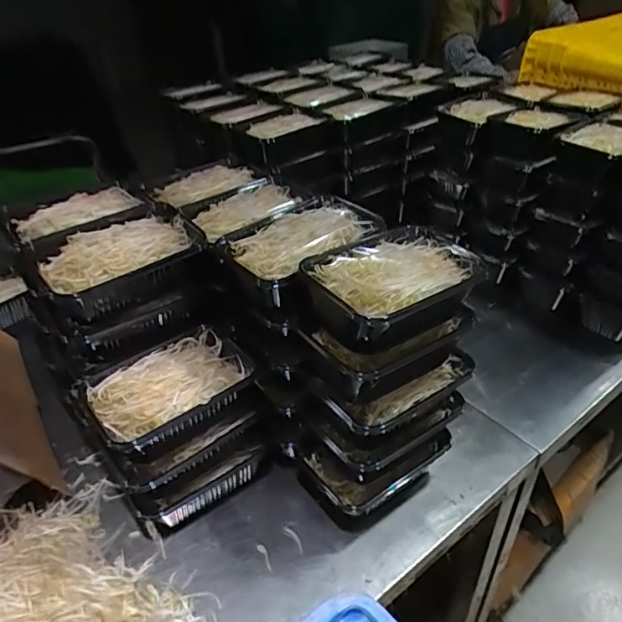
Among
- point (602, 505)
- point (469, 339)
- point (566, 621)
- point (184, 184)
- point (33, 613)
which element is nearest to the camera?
point (33, 613)

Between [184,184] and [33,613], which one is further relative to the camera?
[184,184]

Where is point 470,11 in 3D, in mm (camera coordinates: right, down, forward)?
(530, -994, 1721)

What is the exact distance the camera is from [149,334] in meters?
0.652

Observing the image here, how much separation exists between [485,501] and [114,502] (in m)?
0.487

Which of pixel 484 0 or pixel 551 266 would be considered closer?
pixel 551 266

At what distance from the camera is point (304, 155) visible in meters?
1.034

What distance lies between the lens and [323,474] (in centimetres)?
65.0

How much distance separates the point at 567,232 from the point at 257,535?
0.722 meters

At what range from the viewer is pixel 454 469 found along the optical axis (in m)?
0.709

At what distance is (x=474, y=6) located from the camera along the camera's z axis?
1712 millimetres

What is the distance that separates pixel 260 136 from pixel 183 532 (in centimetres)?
68.8

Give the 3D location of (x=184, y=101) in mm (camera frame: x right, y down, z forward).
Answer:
(-297, -490, 1215)

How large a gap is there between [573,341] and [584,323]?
0.173 feet

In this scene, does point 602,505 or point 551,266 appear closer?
point 551,266

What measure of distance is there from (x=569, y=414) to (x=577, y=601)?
2.898ft

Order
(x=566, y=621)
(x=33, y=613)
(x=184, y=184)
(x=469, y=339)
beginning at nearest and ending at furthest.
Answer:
(x=33, y=613), (x=184, y=184), (x=469, y=339), (x=566, y=621)

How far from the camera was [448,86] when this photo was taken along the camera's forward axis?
4.061 feet

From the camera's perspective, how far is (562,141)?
2.897 feet

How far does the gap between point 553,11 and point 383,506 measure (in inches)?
75.61

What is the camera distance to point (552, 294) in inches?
38.96

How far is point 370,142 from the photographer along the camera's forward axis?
3.724 feet

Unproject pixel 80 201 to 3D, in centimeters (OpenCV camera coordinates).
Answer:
(-30.0, -14.2, 67.3)
